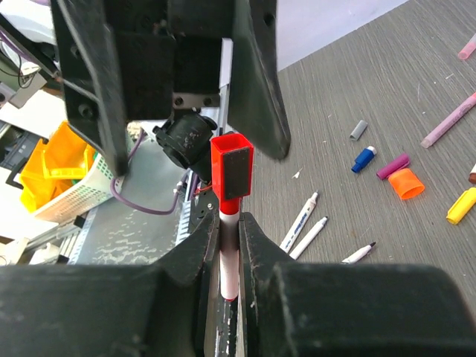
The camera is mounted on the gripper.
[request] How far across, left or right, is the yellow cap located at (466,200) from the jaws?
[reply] right: 9.3 inches
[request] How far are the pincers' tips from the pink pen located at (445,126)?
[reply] 13.3 inches
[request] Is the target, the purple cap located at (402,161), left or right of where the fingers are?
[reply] right
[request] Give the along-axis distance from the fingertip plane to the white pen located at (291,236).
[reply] 4.4 inches
